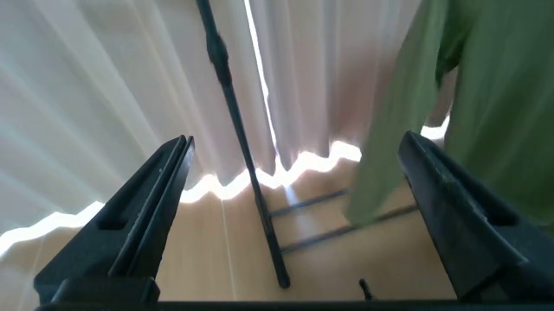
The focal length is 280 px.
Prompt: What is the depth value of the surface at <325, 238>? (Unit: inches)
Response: 43.5

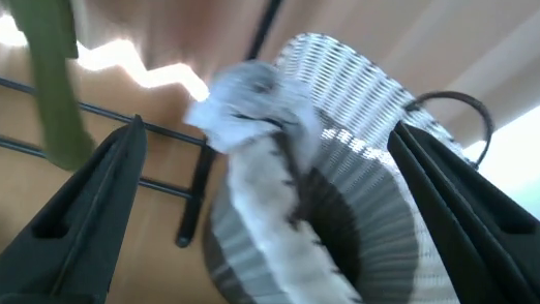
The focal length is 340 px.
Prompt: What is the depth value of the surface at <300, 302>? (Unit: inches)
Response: 18.4

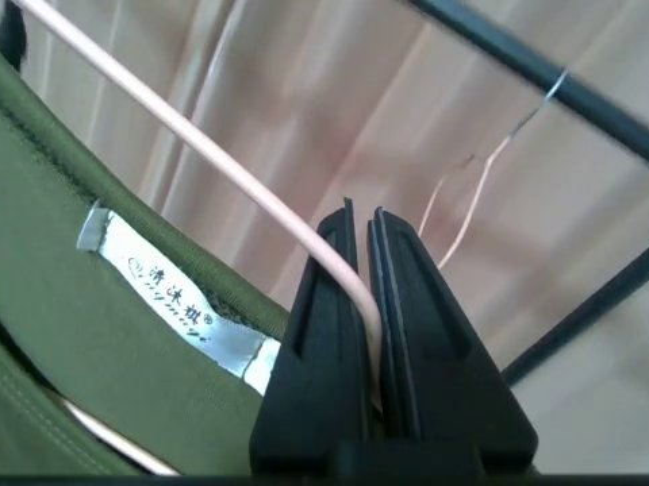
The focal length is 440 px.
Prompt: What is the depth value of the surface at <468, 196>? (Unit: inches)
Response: 27.1

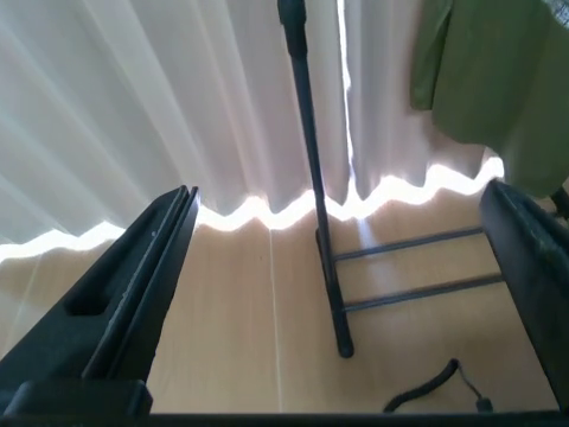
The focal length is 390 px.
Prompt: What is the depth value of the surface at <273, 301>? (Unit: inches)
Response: 44.5

